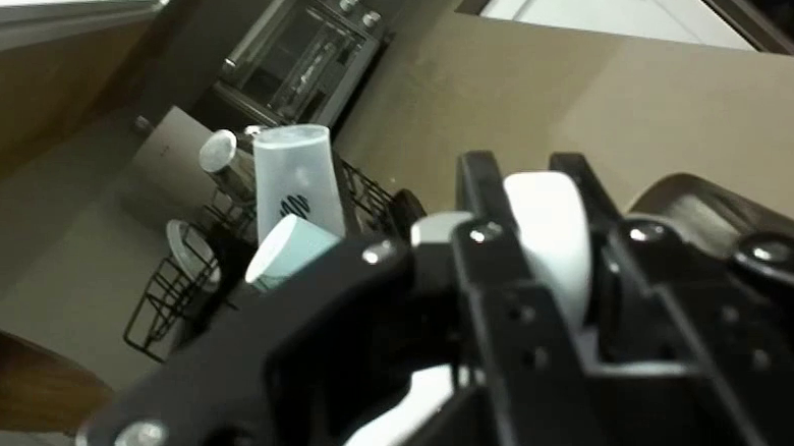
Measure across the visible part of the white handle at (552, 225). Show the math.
Physical span: about 3.2 cm
Endpoints: (537, 171), (581, 327)
Apparent span = sqrt((581 - 537)^2 + (327 - 171)^2) = 162 px
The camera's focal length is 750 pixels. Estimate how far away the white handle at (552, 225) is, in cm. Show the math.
Distance = focal length * physical span / apparent span = 750 * 3.2 / 162 = 14.8 cm
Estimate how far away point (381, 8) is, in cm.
204.7
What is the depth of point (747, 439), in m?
0.077
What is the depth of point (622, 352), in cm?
12.4
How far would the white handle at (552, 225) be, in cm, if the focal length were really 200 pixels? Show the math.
Distance = focal length * physical span / apparent span = 200 * 3.2 / 162 = 4.0 cm
